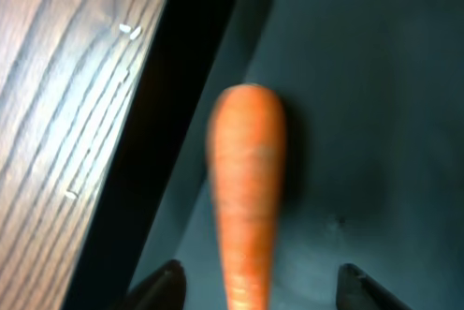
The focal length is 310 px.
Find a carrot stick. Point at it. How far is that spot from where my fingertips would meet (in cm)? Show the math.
Where the fingertips would meet: at (259, 277), depth ~ 9.5 cm
Carrot stick: at (247, 125), depth ~ 11.9 cm
Forward = object depth - fingertip depth = 11.9 - 9.5 = 2.4 cm
Right of the fingertips ~ -0.5 cm
Down from the fingertips ~ -5.1 cm
Straight-line distance = sqrt(forward**2 + right**2 + down**2) = sqrt(2.4**2 + (-0.5)**2 + (-5.1)**2) = 5.7 cm
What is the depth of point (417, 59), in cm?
13.3
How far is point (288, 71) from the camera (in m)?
0.14
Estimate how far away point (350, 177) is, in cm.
14.1
